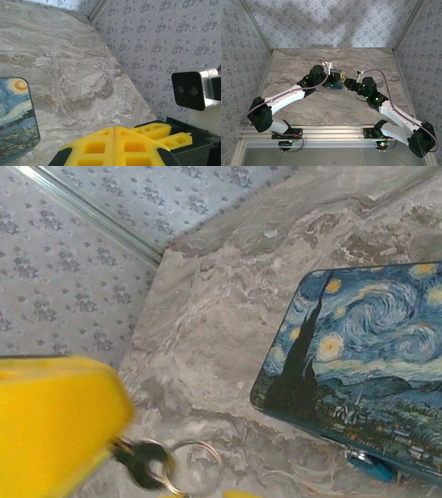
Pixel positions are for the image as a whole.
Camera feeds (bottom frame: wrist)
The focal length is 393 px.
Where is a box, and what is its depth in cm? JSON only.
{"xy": [399, 368], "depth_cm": 23.5}
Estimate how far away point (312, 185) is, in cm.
52.8
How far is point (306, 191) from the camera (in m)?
0.533
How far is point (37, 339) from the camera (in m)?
0.735
